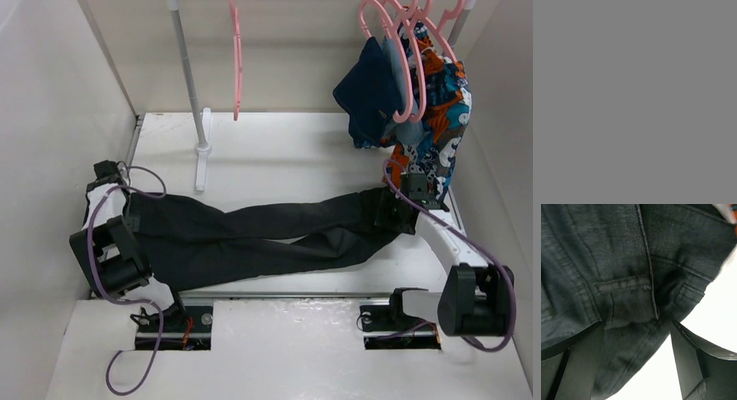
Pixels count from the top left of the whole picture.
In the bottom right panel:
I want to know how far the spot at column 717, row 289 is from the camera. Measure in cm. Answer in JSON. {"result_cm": 18.5}
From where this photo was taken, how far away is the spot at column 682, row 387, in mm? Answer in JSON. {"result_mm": 104}
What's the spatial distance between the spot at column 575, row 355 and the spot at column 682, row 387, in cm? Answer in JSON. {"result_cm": 7.1}
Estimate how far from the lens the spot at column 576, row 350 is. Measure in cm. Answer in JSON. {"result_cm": 8.9}
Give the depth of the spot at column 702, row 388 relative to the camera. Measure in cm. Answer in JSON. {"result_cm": 6.9}
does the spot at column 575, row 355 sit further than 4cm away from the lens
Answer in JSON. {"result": true}
